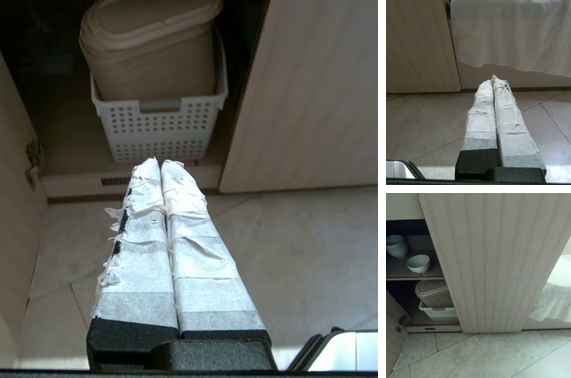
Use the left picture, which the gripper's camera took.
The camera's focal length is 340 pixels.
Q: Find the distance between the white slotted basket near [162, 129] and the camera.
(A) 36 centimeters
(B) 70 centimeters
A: (B) 70 centimeters
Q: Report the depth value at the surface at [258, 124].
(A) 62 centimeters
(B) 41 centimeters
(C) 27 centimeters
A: (A) 62 centimeters
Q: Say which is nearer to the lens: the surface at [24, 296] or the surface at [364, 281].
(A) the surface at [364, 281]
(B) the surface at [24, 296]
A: (B) the surface at [24, 296]
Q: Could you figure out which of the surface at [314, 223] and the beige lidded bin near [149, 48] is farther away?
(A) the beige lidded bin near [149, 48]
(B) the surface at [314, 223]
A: (B) the surface at [314, 223]
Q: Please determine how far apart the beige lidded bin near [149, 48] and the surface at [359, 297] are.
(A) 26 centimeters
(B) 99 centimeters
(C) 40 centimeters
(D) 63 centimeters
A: (D) 63 centimeters
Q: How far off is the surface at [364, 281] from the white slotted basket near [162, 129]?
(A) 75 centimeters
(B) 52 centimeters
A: (B) 52 centimeters
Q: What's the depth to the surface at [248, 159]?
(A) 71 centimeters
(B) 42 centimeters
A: (A) 71 centimeters
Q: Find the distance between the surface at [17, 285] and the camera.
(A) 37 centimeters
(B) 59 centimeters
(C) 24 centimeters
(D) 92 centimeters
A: (B) 59 centimeters
